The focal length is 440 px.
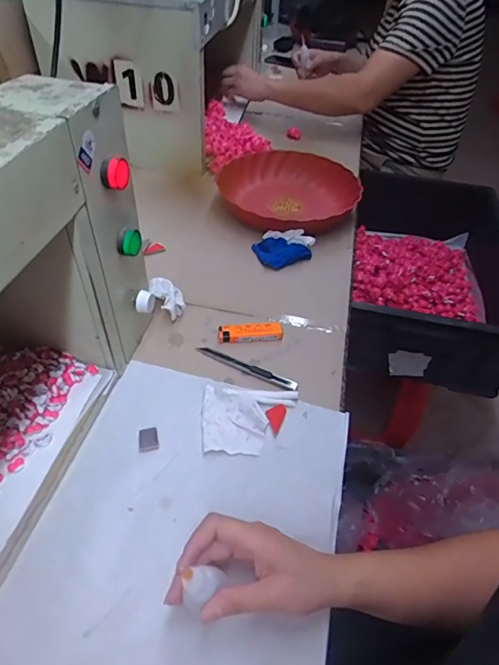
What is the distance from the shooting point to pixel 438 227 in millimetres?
1077

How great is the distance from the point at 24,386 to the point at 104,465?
11.8cm

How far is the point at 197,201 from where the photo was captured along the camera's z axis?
0.870 m

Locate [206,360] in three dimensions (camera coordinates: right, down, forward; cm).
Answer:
(-5.1, 3.4, 53.8)

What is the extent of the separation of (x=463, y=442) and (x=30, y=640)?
981 mm

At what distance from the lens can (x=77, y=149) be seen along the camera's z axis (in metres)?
0.348

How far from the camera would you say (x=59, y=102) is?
34.8cm

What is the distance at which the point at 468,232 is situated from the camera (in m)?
1.061

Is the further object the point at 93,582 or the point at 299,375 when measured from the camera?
the point at 299,375

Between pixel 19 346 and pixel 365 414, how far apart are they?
0.859 metres

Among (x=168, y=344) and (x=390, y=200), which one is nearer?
(x=168, y=344)

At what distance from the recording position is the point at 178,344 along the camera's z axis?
555mm

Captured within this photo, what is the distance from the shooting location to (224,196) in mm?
727

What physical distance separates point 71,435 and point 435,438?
0.908m

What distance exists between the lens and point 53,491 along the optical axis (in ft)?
1.331

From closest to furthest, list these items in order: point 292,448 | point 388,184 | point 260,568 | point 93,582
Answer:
1. point 260,568
2. point 93,582
3. point 292,448
4. point 388,184

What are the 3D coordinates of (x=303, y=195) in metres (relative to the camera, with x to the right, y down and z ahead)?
(0.100, -0.254, 0.825)

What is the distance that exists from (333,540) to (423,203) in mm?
871

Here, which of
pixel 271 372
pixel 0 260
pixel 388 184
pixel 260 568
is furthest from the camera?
pixel 388 184

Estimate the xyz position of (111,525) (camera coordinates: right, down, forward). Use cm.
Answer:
(-12.3, 17.2, 39.6)

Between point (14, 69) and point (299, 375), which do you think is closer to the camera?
point (299, 375)

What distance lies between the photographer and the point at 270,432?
0.472 meters

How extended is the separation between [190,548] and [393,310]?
0.503m
